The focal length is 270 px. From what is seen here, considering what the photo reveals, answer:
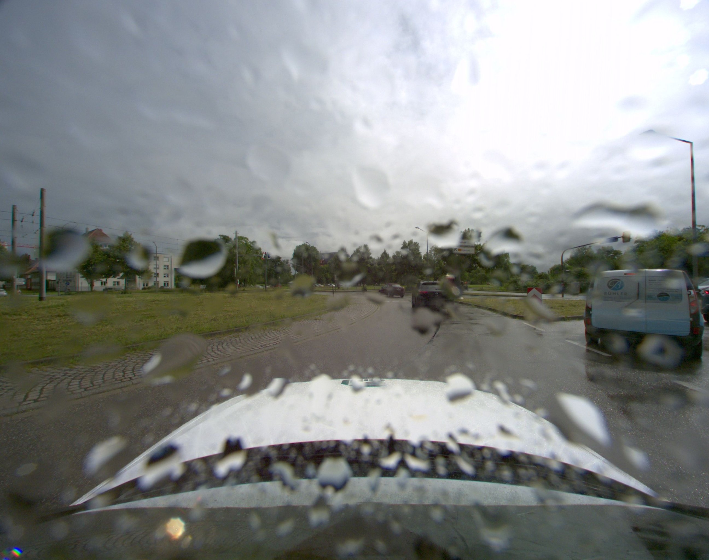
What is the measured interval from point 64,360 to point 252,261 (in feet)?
206

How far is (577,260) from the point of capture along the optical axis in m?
10.0

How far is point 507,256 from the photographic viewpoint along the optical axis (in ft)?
203

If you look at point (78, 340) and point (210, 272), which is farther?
point (210, 272)

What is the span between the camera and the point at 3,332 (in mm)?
6343

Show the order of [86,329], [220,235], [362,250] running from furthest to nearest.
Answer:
[220,235]
[362,250]
[86,329]

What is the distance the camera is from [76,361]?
4552 millimetres

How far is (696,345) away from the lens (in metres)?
5.13

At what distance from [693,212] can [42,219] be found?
4403 centimetres

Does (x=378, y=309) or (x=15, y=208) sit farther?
(x=15, y=208)

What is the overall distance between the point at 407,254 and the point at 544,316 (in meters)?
34.7

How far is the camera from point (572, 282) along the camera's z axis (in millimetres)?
10136

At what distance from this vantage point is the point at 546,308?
1242 centimetres

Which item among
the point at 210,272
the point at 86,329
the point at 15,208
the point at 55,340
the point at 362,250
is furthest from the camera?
the point at 210,272

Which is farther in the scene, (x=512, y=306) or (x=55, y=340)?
(x=512, y=306)

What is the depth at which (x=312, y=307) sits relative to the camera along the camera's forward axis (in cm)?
1246

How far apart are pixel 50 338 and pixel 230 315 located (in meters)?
4.22

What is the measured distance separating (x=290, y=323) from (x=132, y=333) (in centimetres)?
405

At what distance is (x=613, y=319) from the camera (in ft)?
19.3

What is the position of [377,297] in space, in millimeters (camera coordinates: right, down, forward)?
(1658, 1742, 24205)

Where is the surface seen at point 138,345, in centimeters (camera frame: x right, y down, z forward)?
(-456, 136, 549)

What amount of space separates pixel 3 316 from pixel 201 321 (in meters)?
7.69

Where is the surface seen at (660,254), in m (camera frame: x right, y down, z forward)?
(35.46, -2.72, 31.24)
